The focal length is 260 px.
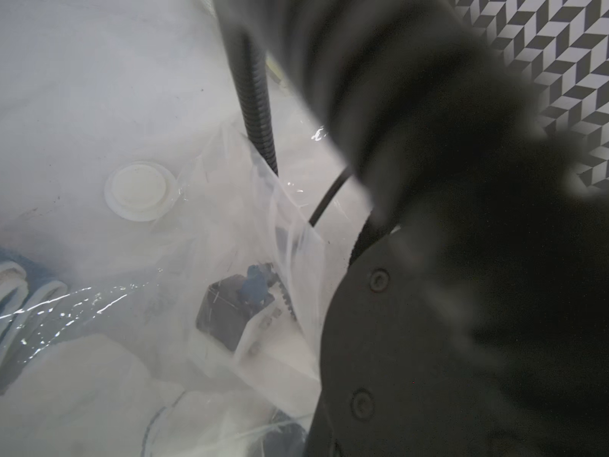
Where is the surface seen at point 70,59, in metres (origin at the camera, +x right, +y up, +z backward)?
(-0.226, 0.153, -0.258)

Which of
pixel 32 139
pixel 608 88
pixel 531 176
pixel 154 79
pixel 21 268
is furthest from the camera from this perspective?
pixel 608 88

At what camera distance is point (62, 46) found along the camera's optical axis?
0.260 m

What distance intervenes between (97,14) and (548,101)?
0.600 meters

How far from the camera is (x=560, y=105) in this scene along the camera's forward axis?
374mm

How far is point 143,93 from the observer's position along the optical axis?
26.3 centimetres

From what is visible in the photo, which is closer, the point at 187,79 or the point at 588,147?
the point at 187,79

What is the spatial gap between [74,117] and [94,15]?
118mm

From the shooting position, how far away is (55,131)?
23.5cm

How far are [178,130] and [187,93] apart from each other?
4.3cm

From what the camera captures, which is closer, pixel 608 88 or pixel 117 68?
pixel 117 68

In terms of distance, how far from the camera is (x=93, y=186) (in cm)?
22.8

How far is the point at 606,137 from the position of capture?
35.1 centimetres

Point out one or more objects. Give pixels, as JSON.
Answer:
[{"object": "vacuum bag", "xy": [289, 221]}]

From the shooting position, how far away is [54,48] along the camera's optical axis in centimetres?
25.8

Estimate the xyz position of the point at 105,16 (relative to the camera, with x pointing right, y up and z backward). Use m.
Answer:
(-0.208, 0.207, -0.280)

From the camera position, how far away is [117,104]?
0.254 meters

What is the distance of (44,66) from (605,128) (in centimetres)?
67.3
